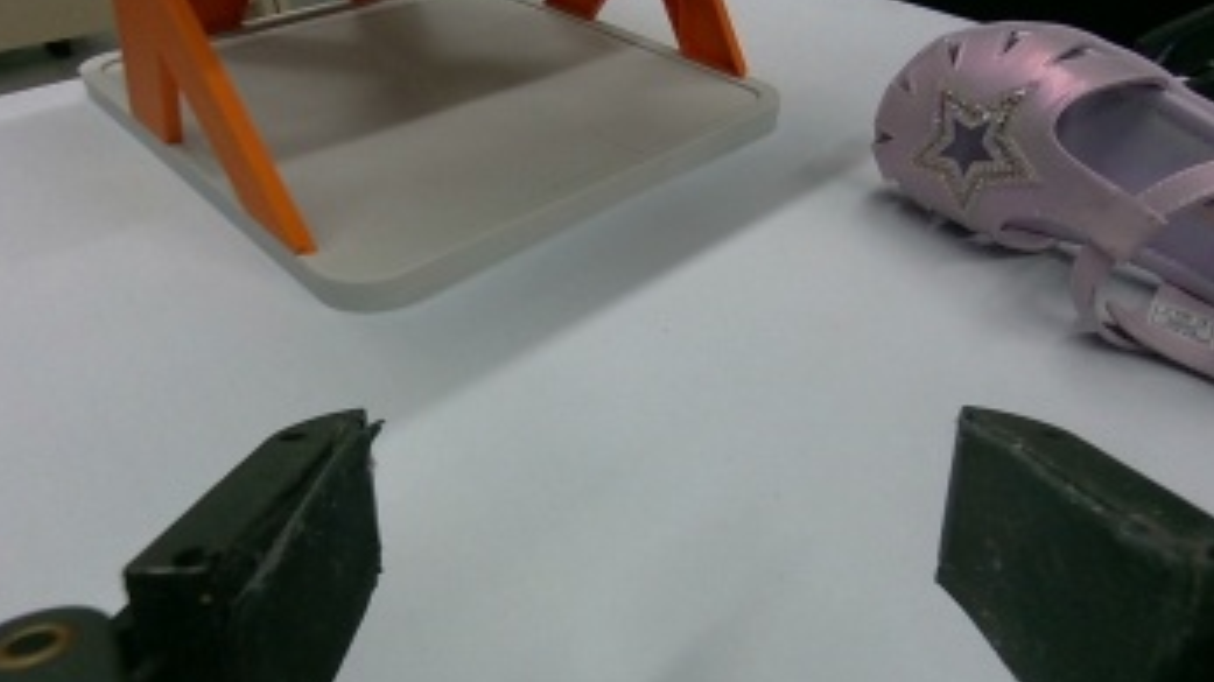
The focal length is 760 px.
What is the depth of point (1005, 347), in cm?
25.2
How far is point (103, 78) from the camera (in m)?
0.354
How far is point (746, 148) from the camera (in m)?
0.347
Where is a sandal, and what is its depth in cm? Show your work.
Location: (1047, 141)
Edges: (1077, 312), (1179, 82)
Span in the image = sqrt((1179 - 1077)^2 + (312 - 82)^2) = 252 px
Actual span: about 8.1 cm
Distance = focal length * actual span / span in the image = 760 * 8.1 / 252 = 24.4 cm
